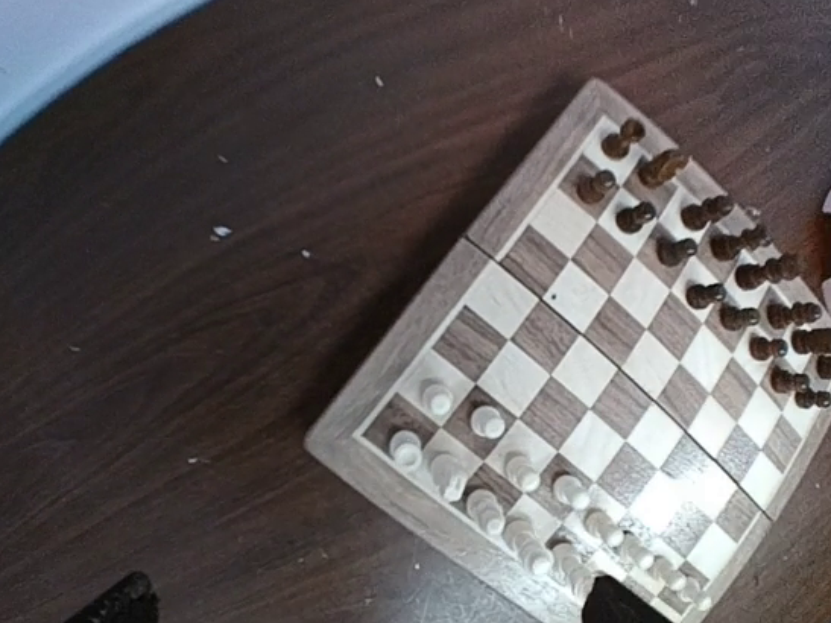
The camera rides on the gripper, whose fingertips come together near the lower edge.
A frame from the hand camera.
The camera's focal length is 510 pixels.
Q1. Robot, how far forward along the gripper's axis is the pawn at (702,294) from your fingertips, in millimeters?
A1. 179 mm.

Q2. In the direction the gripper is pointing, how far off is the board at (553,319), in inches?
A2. 7.4 in.

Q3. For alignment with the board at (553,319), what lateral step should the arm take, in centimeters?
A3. Right 9.9 cm.

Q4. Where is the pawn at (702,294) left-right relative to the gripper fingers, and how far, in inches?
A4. Right 7.5 in.

